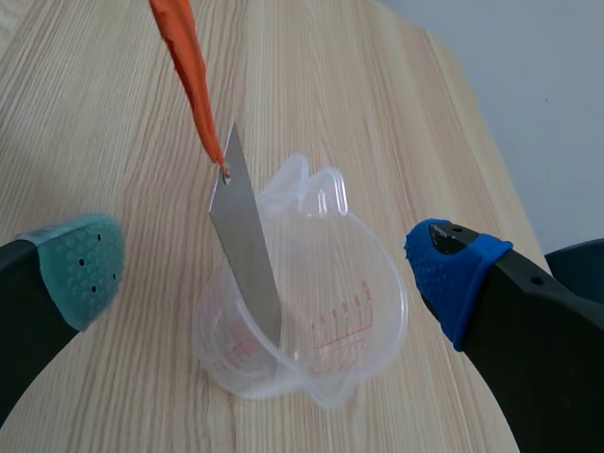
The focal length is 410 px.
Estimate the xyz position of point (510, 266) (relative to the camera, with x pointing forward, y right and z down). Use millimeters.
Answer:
(86, 44, 9)

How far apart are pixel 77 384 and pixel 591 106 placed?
36.14 inches

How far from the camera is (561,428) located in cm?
7.1

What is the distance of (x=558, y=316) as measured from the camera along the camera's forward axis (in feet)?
0.228

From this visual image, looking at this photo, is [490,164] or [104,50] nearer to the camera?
[104,50]

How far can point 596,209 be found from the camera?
0.816 meters

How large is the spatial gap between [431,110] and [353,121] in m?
0.167

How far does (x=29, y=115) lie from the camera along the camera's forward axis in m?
0.245

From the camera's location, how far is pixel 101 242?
4.14 inches

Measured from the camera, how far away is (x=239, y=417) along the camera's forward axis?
22.0 cm

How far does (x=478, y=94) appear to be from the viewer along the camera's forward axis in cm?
87.8

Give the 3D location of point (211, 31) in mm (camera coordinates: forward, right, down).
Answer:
(379, -85, -184)

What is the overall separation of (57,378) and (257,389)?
9.5 centimetres

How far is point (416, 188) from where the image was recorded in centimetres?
42.1

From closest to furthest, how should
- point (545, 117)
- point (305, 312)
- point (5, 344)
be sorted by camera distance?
point (5, 344)
point (305, 312)
point (545, 117)

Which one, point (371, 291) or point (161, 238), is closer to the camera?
point (371, 291)

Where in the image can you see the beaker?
(350, 319)

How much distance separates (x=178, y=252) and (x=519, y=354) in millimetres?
208
